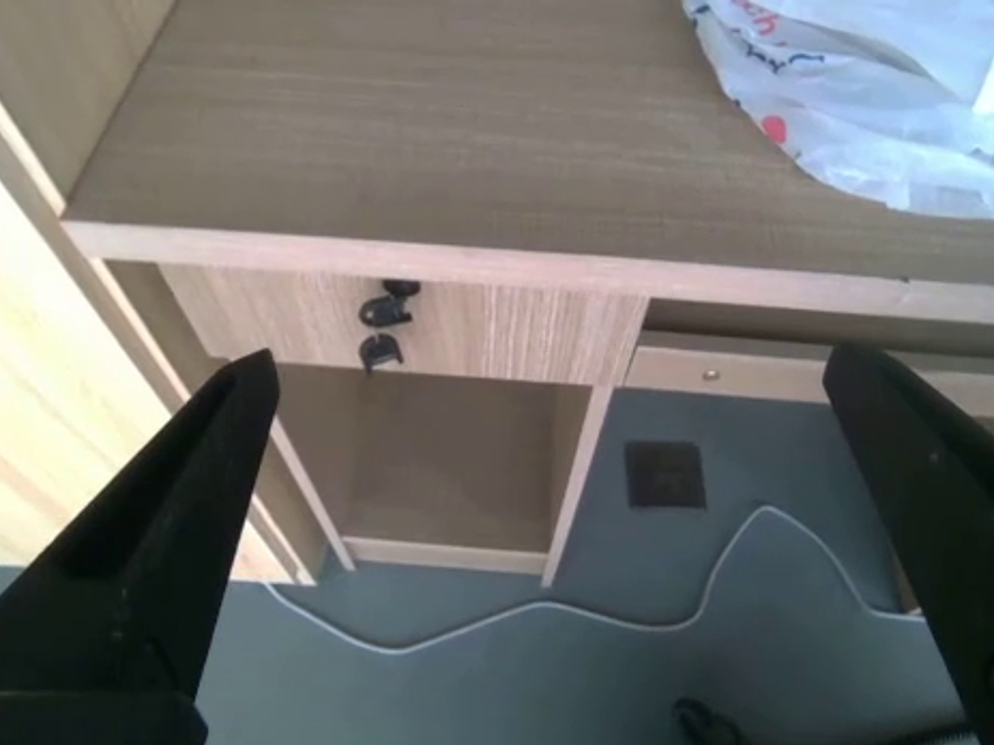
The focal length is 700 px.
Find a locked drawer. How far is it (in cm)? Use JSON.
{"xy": [518, 333], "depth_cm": 45.6}
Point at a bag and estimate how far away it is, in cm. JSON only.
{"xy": [939, 106], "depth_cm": 35.1}
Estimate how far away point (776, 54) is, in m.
0.38
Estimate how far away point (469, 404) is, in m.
0.98
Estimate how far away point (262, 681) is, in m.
0.94
